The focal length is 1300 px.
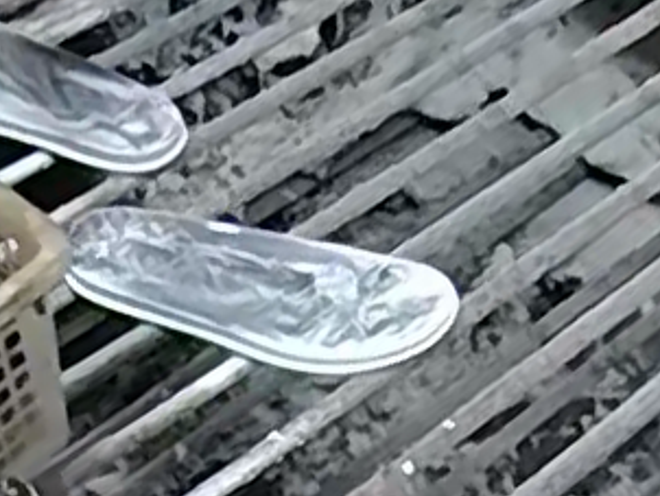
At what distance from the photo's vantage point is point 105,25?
1.148m

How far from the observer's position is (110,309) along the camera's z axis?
2.883 feet

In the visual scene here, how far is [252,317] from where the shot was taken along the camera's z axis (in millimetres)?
866

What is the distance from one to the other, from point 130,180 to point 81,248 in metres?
0.106

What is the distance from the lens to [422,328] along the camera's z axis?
858mm

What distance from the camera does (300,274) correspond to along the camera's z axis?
34.79 inches

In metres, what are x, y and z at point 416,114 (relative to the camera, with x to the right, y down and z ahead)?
(0.094, -0.146, 1.445)

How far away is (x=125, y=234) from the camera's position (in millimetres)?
902

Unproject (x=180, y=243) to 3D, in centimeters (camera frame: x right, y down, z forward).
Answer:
(-10.4, -0.3, 89.8)

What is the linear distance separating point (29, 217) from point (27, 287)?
2.00 inches

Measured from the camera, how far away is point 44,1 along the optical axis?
1.184 meters

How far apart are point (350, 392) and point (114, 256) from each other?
0.193 meters

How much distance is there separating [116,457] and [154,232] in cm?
16.8

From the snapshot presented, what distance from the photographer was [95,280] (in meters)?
0.877

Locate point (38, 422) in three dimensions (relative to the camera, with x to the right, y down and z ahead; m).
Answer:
(-0.163, 0.098, 0.718)

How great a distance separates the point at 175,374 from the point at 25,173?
0.253 metres

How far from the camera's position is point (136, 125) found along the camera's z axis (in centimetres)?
98.3
